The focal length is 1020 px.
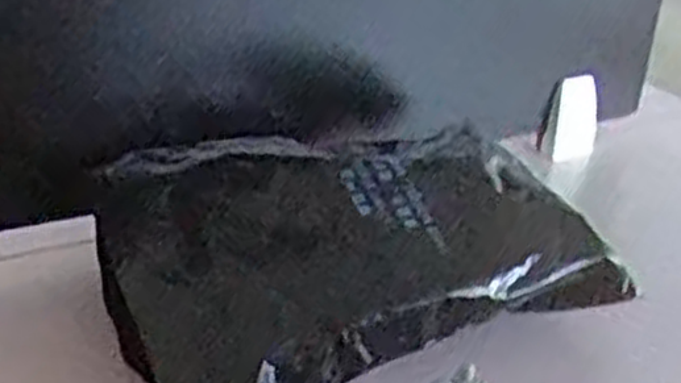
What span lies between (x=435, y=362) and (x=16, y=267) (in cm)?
23.8

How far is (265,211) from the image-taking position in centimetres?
52.2

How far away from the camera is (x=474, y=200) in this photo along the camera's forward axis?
53.1 centimetres

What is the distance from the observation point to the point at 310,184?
0.525 meters

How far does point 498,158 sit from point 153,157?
0.189 m

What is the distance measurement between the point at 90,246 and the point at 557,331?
26.0cm

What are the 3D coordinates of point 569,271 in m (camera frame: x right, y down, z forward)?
(0.117, 0.041, 0.513)

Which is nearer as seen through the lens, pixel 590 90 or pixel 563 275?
pixel 563 275

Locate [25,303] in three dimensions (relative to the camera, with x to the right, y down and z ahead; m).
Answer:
(-0.152, 0.054, 0.500)

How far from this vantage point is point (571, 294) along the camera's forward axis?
21.35 inches

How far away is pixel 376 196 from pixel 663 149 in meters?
0.360

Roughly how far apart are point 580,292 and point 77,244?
26.6cm

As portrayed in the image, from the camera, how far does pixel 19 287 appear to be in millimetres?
503

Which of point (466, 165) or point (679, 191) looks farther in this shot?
point (679, 191)

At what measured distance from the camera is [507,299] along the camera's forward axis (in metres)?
0.509

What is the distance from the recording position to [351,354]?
0.482 m

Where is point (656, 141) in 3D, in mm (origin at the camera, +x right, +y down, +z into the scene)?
(249, -40, 791)

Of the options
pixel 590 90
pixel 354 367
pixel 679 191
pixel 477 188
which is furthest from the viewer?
pixel 679 191

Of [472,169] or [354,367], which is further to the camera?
[472,169]

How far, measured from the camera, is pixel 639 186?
816 millimetres

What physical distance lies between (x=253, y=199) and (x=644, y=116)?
0.395 metres

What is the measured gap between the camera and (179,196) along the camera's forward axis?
52.9 cm

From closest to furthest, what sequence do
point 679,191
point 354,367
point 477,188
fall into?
point 354,367
point 477,188
point 679,191
